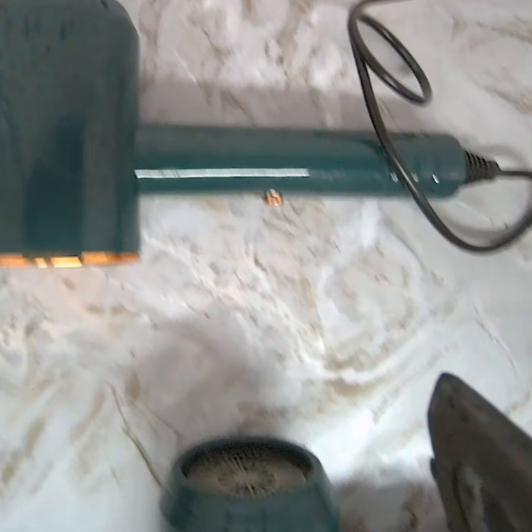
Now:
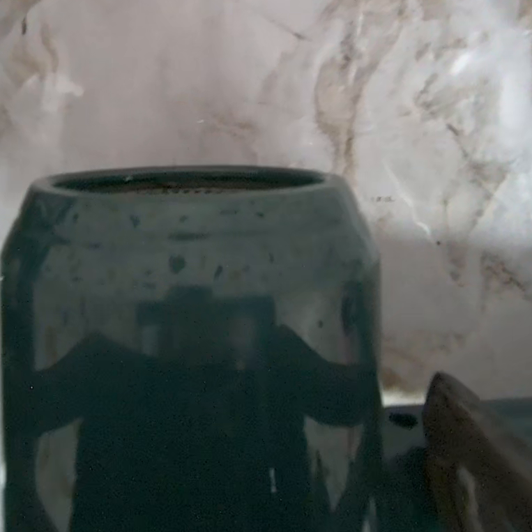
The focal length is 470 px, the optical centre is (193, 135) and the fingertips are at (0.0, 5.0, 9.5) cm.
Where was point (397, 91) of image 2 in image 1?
[178, 14]
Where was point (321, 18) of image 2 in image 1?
out of view
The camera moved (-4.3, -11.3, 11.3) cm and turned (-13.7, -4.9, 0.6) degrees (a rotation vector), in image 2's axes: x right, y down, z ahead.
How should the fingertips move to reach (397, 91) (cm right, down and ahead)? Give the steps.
Match in image 1: (178, 14)
Lens distortion: small
Without the rotation = (178, 14) rotated by (13.7, 4.9, -0.6) degrees = (217, -117)
Parallax in y = -117 - 91 = -208 px
Pixels from centre = -117 - 135 = -252 px
Depth = (focal length * move down - pixels from centre * move ahead) / parallax = (470 * (-11.3) - (-252) * 11.3) / (-208) = (-5311 - (-2847.6)) / (-208) = -2463.4 / (-208) = 11.8 cm
Right of the camera = (x - centre x) * depth / focal length = (397 - 193) * 11.8 / 470 = 5.1 cm
Down from the camera = (y - centre y) * depth / focal length = (91 - 135) * 11.8 / 470 = -1.1 cm
Offset = (right, down, depth) - fingertips = (5.1, -1.1, 11.8) - (0.0, 5.0, 9.5) = (5.1, -6.1, 2.3) cm
Between the fingers? no
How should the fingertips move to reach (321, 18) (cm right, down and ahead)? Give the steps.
Match in image 1: out of view, so can't triangulate
Depth: about 12.7 cm
Right of the camera: about 3.5 cm
Down from the camera: about -3.0 cm
Offset = (right, down, depth) - fingertips = (3.5, -3.0, 12.7) - (0.0, 5.0, 9.5) = (3.5, -8.0, 3.2) cm
Between the fingers? no
